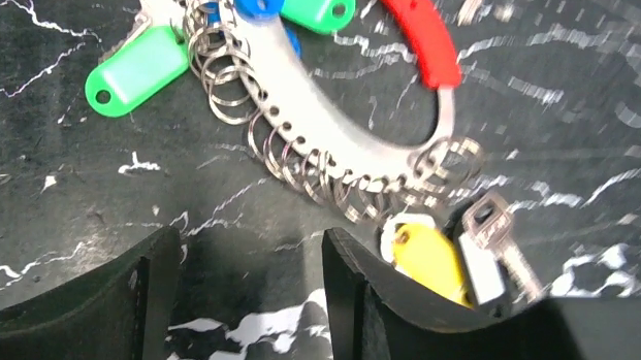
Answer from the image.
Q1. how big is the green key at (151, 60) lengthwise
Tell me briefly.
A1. The longest visible dimension of the green key at (151, 60) is 45 millimeters.

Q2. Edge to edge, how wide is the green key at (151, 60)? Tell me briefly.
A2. The green key at (151, 60) is approximately 22 millimeters in width.

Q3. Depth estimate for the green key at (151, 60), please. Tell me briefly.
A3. The z-distance from the camera to the green key at (151, 60) is 181 millimeters.

